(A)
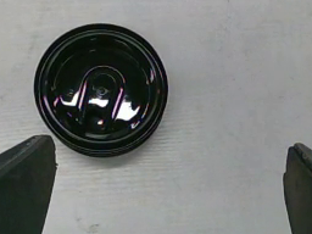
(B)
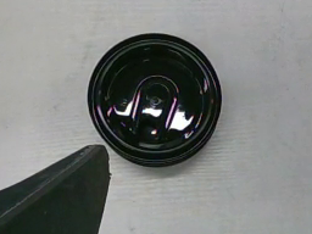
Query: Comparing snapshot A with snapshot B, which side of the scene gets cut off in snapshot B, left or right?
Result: right
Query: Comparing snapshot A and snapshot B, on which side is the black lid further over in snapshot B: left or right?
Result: right
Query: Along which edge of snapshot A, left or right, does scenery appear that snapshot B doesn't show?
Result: right
